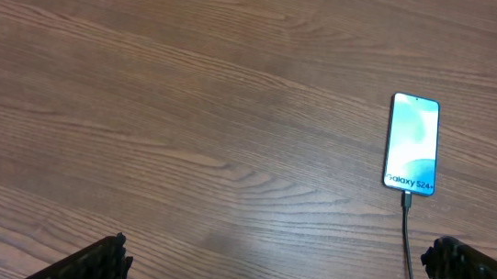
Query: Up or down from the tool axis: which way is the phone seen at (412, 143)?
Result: down
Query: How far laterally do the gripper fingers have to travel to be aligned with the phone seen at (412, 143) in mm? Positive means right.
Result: 219
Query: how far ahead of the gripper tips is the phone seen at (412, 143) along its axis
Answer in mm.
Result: 343
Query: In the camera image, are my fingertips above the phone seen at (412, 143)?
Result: no
